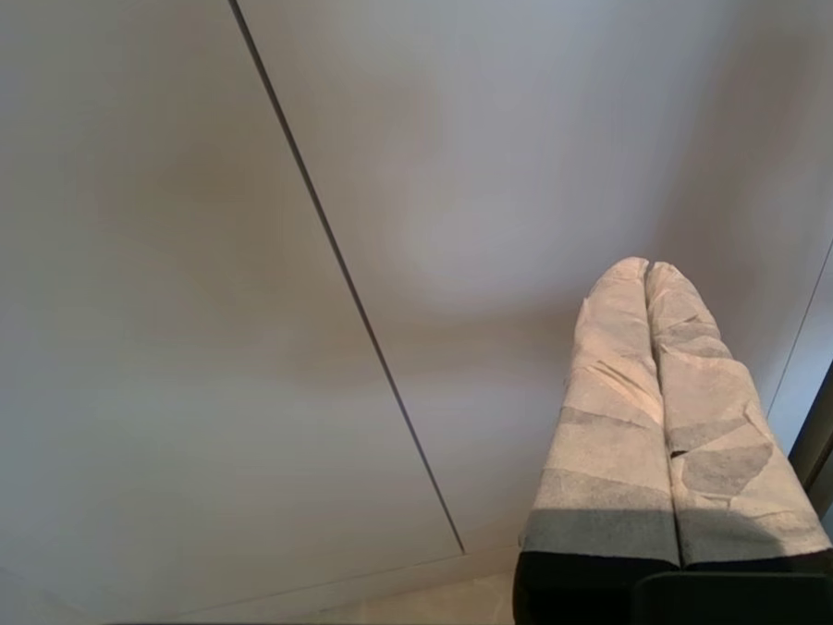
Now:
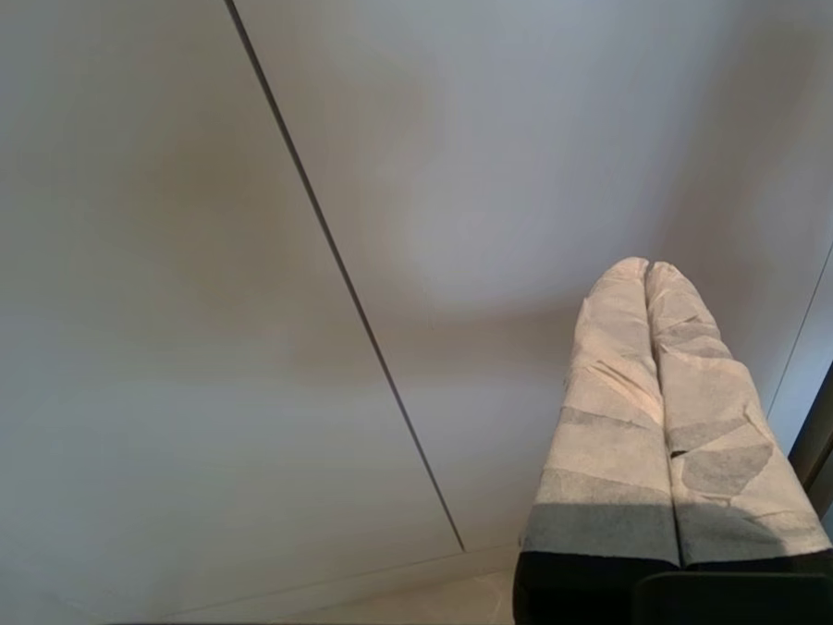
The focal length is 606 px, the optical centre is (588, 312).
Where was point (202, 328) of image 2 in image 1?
[203, 328]
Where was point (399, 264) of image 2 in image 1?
[400, 264]
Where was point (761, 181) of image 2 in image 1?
[760, 182]
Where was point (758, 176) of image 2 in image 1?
[757, 177]
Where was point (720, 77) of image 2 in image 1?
[719, 78]
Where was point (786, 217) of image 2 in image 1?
[785, 218]
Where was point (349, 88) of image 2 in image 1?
[351, 89]
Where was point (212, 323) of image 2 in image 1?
[213, 322]
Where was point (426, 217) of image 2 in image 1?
[427, 217]
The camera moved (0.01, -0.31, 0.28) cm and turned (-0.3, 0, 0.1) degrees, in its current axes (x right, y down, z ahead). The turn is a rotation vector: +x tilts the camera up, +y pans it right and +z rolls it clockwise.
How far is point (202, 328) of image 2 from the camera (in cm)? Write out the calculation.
In image 1: (203, 328)
Lens distortion: small
Without the rotation = (203, 328) rotated by (0.3, 0, -0.1) degrees = (203, 325)
Disparity in y = 325 - 328 = -3 px, too small to triangulate
Depth by eye ≈ 50.5 cm
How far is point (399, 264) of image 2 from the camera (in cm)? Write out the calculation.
In image 1: (400, 264)
Lens distortion: small
Without the rotation = (400, 264) rotated by (0.3, 0, -0.1) degrees = (400, 261)
Disparity in y = 261 - 264 = -3 px, too small to triangulate
Depth by eye ≈ 50.6 cm
